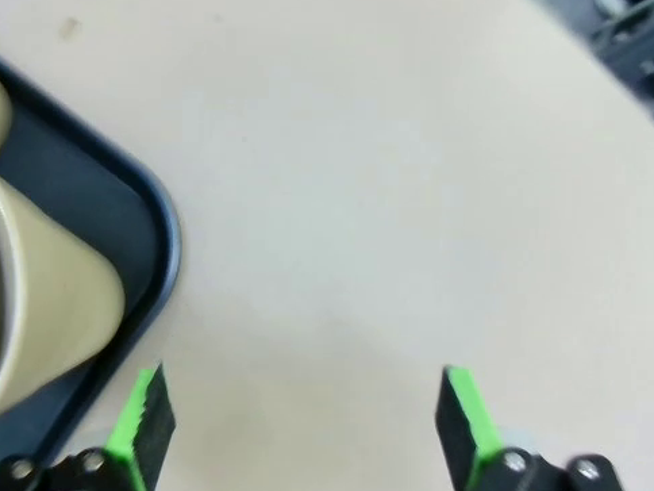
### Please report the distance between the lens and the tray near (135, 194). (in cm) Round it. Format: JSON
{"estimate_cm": 26}

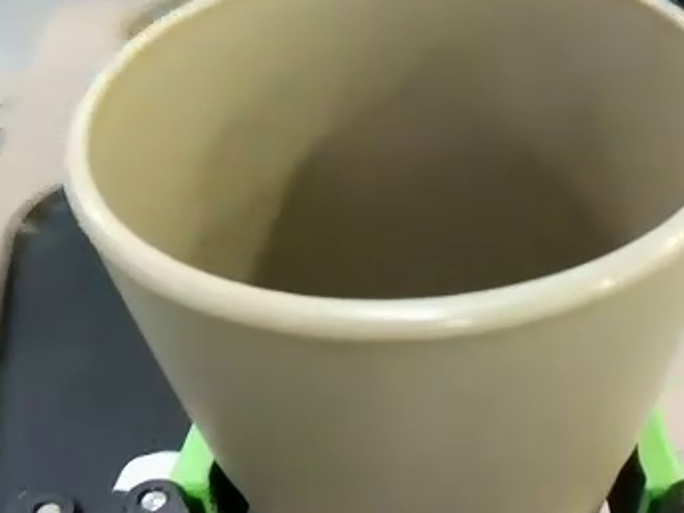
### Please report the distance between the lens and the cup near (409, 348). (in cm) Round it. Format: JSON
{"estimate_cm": 6}

